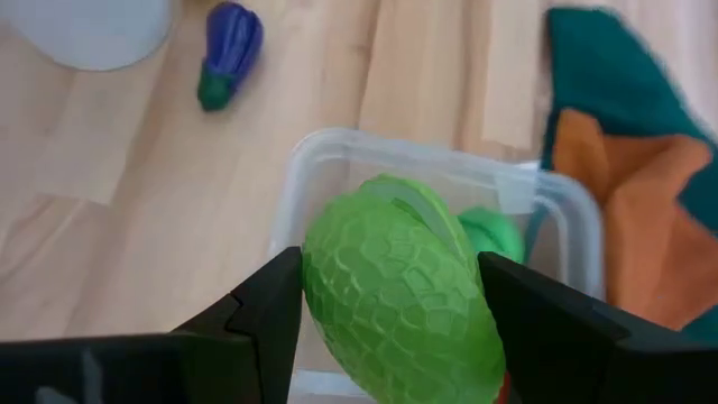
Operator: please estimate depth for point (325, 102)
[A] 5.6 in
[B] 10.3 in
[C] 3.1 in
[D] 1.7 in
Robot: [B] 10.3 in
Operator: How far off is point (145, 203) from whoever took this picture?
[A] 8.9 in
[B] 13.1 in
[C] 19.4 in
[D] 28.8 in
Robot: [A] 8.9 in
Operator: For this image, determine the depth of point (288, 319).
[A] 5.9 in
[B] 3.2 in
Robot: [B] 3.2 in
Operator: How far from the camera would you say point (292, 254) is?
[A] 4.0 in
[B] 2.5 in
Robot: [A] 4.0 in
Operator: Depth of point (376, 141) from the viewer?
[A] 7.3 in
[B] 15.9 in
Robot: [A] 7.3 in
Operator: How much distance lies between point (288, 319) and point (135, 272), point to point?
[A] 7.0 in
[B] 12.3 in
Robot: [A] 7.0 in
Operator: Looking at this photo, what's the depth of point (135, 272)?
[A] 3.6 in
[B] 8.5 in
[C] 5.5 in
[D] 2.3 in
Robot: [B] 8.5 in
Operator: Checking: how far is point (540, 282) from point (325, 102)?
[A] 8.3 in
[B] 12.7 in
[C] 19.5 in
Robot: [A] 8.3 in
